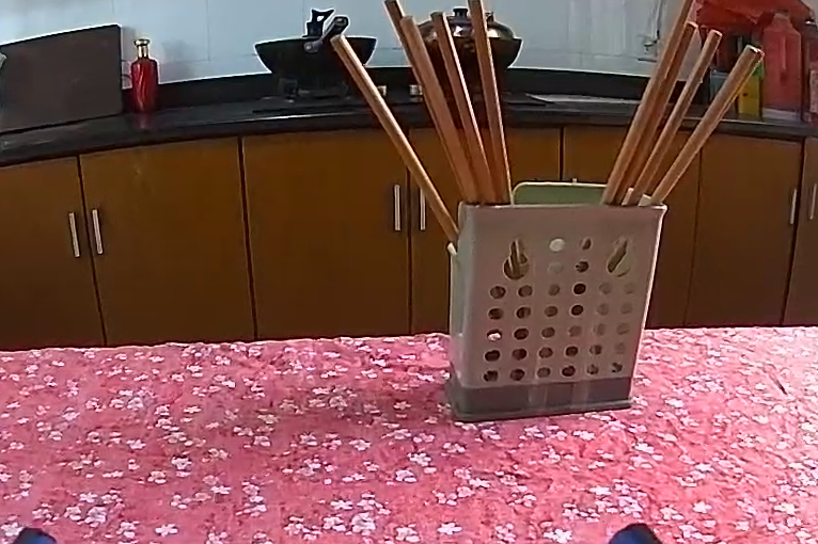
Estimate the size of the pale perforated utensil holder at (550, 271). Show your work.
Real size: about 15.3 cm
Edges: (552, 412), (559, 183)
Size in pixels = sqrt((559 - 552)^2 + (412 - 183)^2) = 229 px
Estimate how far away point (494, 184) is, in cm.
35.3
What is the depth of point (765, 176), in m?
1.49
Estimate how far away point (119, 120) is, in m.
1.64
